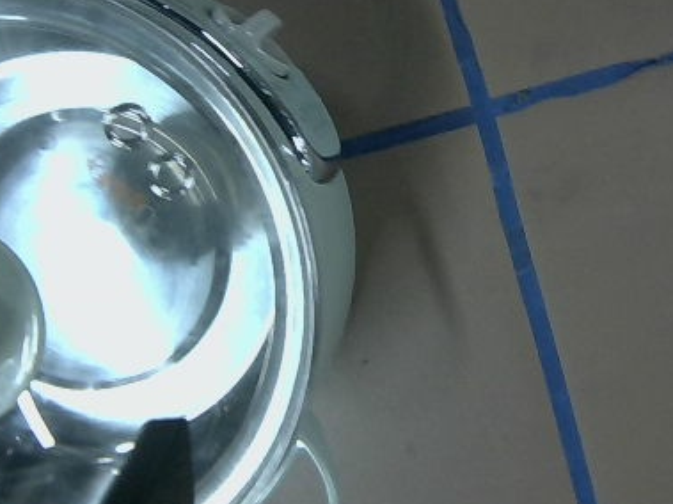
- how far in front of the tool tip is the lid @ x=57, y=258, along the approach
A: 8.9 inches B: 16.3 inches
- A
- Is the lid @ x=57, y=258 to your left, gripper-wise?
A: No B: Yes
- B
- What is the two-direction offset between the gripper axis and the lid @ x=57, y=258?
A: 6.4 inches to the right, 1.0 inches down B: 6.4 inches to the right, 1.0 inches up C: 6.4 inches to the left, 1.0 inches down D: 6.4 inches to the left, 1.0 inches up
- C
